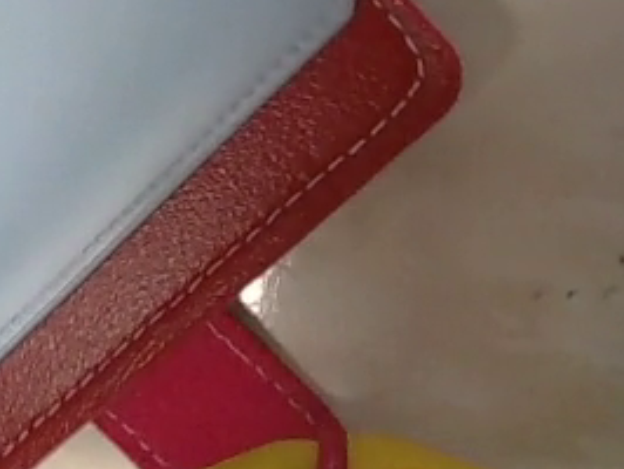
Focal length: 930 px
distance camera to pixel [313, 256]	11 centimetres.
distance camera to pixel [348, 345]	11 centimetres.
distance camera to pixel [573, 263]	10 centimetres.
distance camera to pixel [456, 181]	10 centimetres.
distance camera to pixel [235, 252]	11 centimetres.
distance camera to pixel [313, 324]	11 centimetres.
